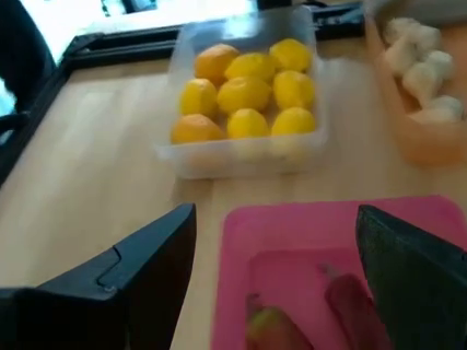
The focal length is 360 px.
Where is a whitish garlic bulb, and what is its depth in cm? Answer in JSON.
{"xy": [421, 81], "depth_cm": 40.2}
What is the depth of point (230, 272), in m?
0.29
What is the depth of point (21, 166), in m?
0.48
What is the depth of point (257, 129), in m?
0.39
